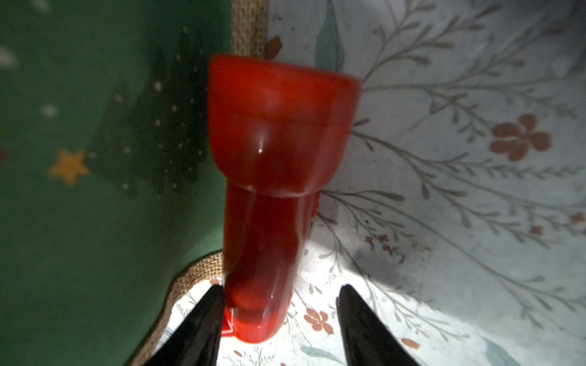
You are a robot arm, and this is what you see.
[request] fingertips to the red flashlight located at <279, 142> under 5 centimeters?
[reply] no
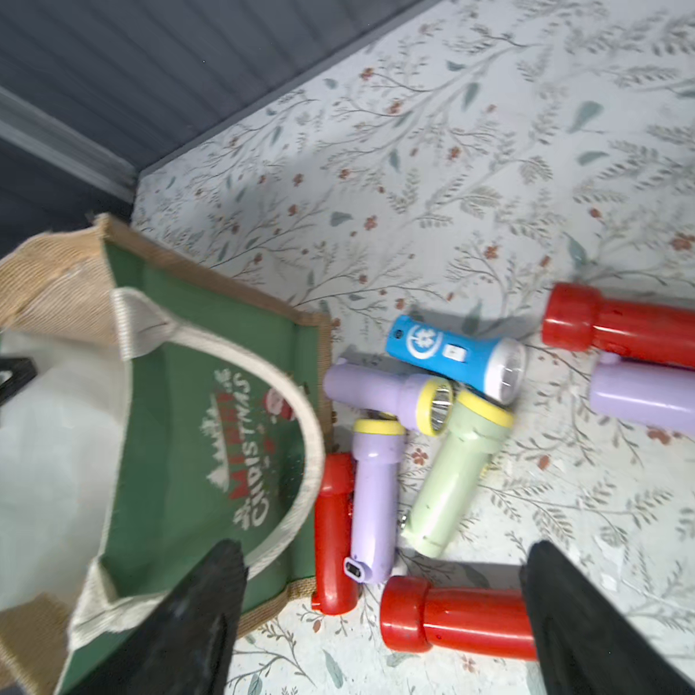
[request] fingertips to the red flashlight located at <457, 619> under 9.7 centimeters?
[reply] no
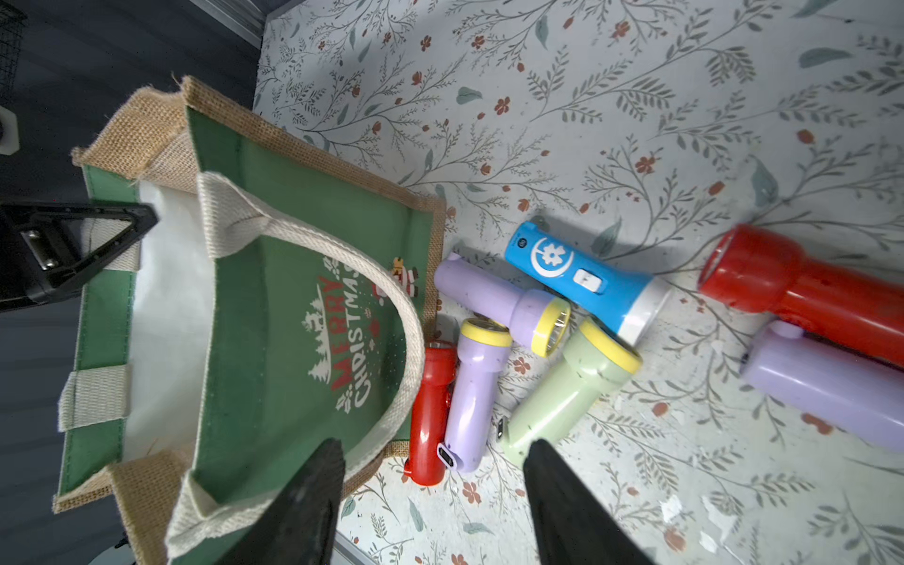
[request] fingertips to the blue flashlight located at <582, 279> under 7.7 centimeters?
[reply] no
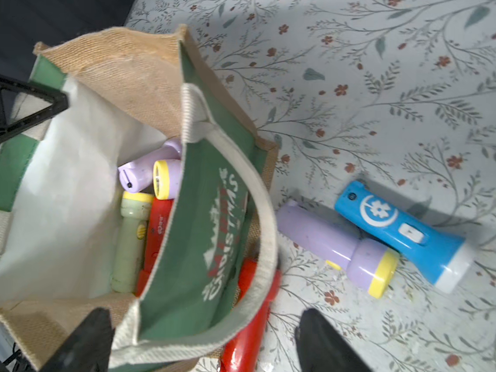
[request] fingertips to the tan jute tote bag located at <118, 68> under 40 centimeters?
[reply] yes
